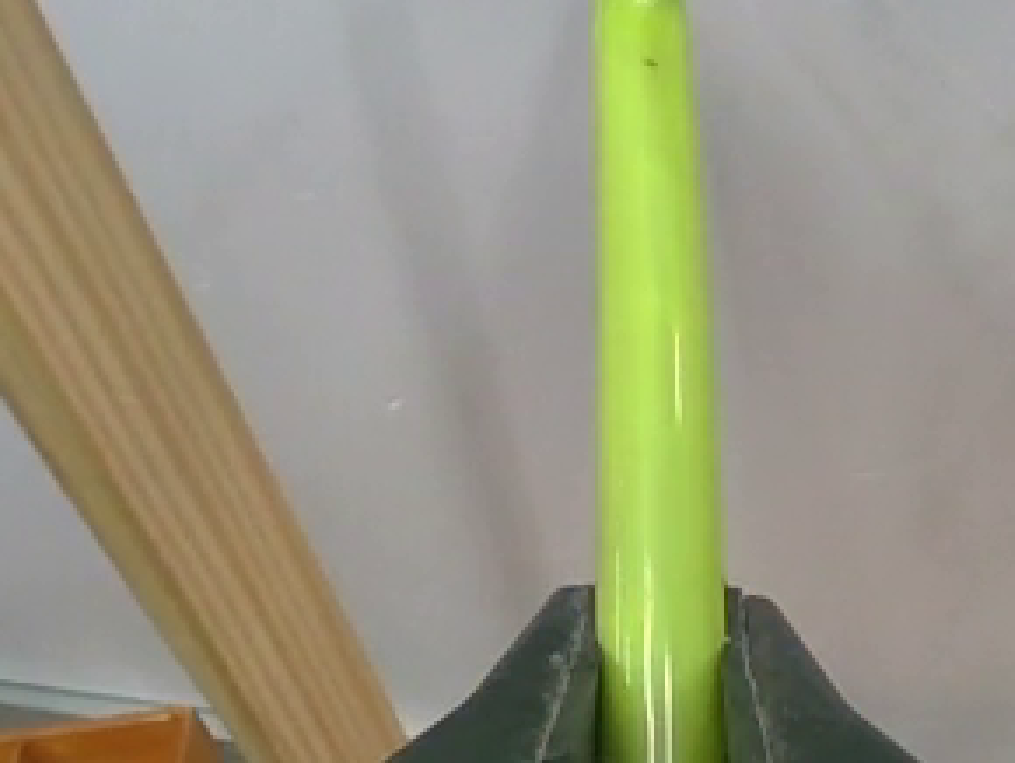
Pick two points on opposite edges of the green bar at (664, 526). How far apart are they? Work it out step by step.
Actual size ≈ 1.1 cm
Endpoints: (599, 527), (718, 526)
Size in pixels = √((718 − 599)² + (527 − 526)²) = 119 px
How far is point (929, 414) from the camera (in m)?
0.507
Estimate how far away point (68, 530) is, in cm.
68.6
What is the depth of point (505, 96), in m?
0.455
